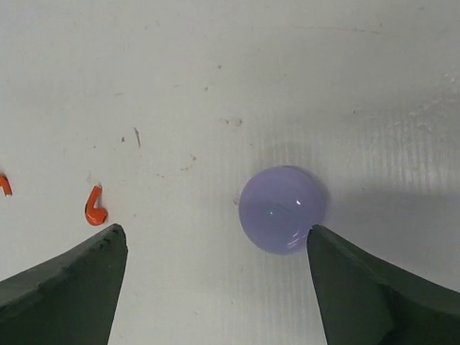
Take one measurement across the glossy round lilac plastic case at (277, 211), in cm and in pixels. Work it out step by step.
Actual size ≈ 5.0 cm
Endpoints: (254, 243), (307, 172)
Size in pixels = √((307 − 254)² + (243 − 172)²) = 89 px
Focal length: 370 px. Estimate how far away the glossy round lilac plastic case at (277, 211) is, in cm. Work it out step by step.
Distance = focal length × actual size / size in pixels = 370 × 5.0 / 89 = 20.8 cm
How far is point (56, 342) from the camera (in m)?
0.086
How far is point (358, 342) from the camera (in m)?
0.097
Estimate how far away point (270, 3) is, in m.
0.216
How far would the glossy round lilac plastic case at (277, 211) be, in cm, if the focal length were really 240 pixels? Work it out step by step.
Distance = focal length × actual size / size in pixels = 240 × 5.0 / 89 = 13.5 cm
